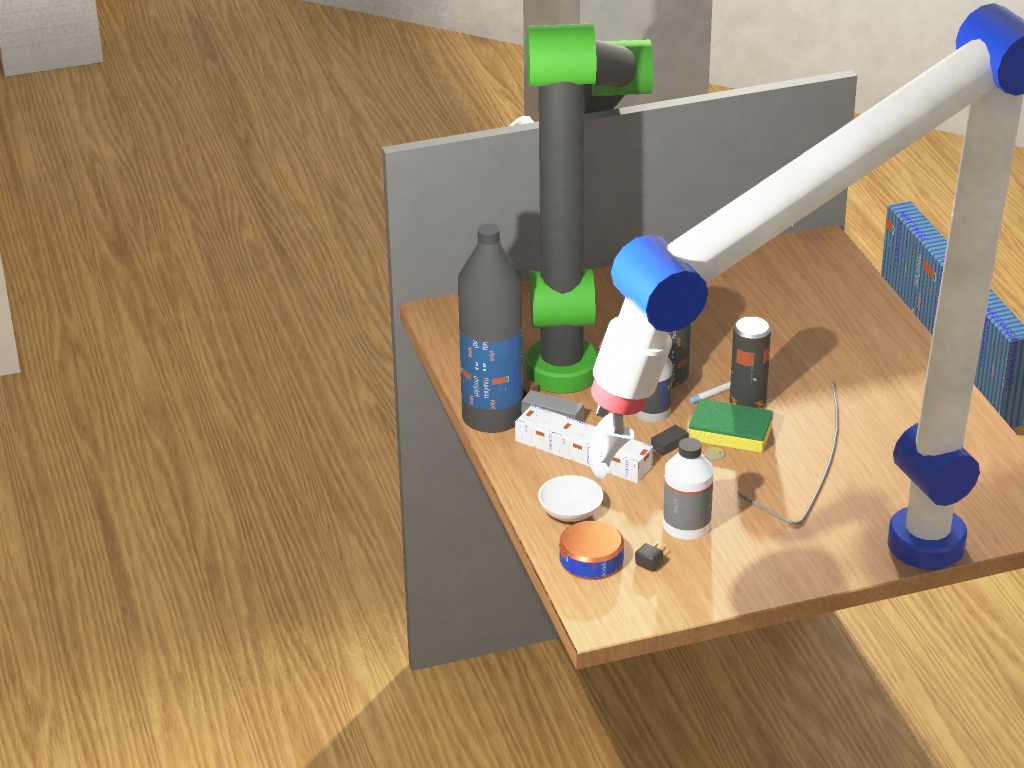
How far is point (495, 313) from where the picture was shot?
307.0 centimetres

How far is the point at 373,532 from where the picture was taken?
4.211 m

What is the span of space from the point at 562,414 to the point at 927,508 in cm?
55.3

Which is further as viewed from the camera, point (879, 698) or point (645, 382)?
point (879, 698)

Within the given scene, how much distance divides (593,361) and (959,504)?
0.573 meters

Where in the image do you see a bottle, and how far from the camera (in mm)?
[490, 336], 3091 mm

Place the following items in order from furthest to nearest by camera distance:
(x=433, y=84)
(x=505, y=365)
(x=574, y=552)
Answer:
(x=433, y=84), (x=505, y=365), (x=574, y=552)

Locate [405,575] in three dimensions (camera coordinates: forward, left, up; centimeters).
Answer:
(378.7, 18.0, -32.3)

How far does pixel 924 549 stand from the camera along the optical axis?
2910mm

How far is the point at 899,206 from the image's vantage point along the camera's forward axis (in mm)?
4731

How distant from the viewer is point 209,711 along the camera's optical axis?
3.821 metres

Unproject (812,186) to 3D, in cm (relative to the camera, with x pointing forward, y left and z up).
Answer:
(248.8, -33.3, 21.9)

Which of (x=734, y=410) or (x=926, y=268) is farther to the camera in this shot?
(x=926, y=268)

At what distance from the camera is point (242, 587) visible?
13.404ft

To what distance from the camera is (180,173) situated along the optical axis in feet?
17.472

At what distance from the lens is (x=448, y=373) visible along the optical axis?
10.853 ft

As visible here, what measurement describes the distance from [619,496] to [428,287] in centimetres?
57.1

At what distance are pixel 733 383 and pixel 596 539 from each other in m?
0.397
